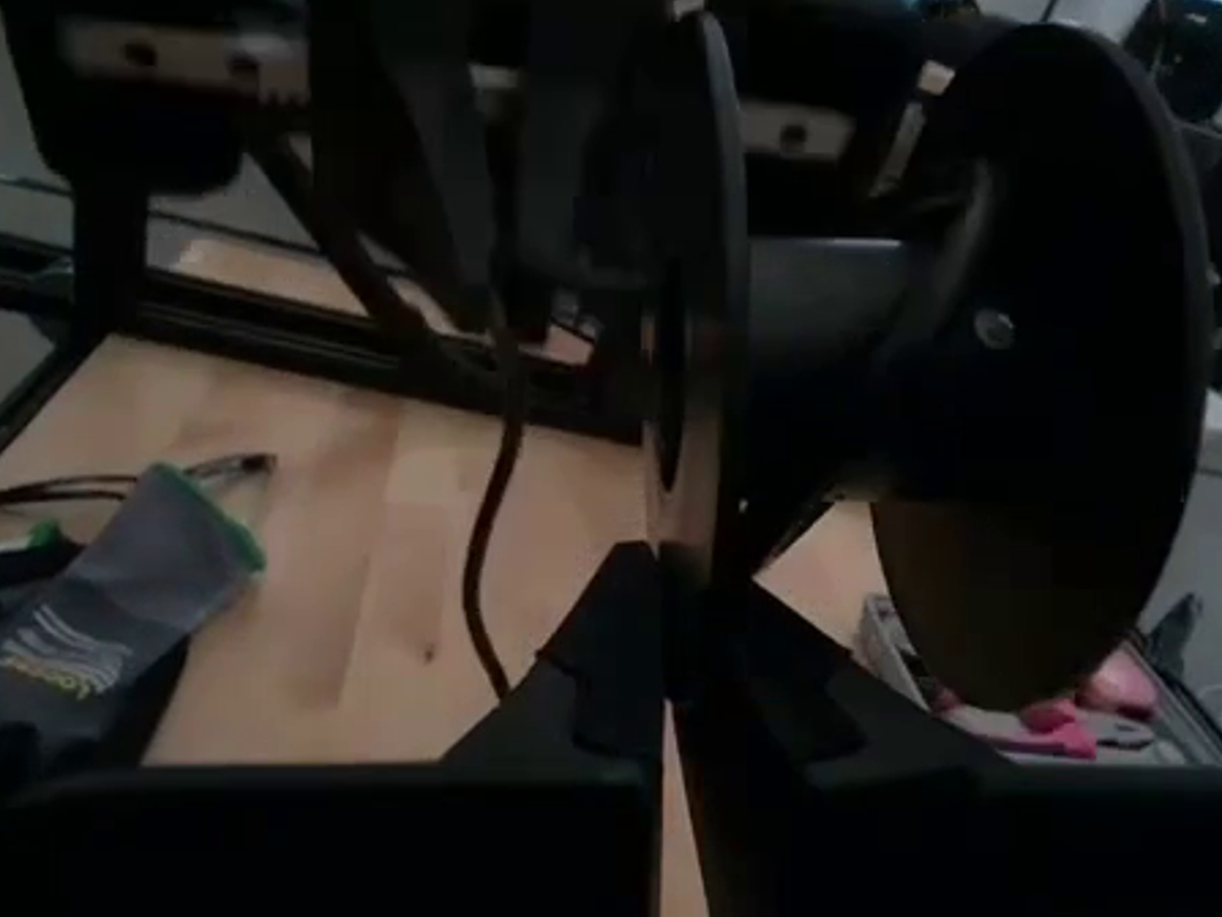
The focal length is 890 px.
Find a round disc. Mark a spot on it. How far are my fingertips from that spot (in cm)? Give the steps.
Where the fingertips would meet: at (667, 581), depth ≈ 10.9 cm
Round disc: at (1029, 508), depth ≈ 10.6 cm
Ahead = object depth − fingertip depth = 10.6 − 10.9 = -0.3 cm
Right of the fingertips ≈ 4.3 cm
Down from the fingertips ≈ -0.9 cm
Total distance = √(ahead² + right² + down²) = √((-0.3)² + 4.3² + (-0.9)²) = 4.4 cm
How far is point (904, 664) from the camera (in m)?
0.501
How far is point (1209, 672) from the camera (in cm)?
214.6
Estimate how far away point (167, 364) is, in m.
0.584
